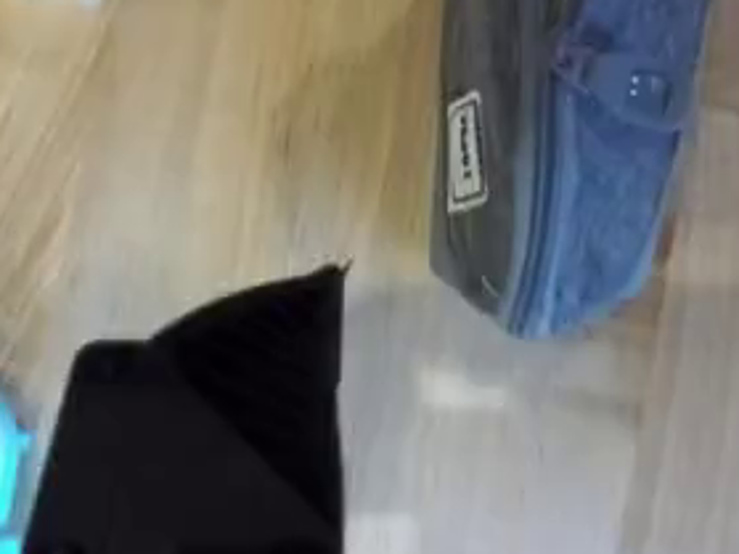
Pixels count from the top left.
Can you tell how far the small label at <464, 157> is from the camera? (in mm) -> approx. 312 millimetres
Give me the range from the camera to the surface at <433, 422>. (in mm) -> approx. 355 millimetres
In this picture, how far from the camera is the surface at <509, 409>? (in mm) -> approx. 350 millimetres
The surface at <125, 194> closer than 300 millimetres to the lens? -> no
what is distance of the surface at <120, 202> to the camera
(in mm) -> approx. 387 millimetres
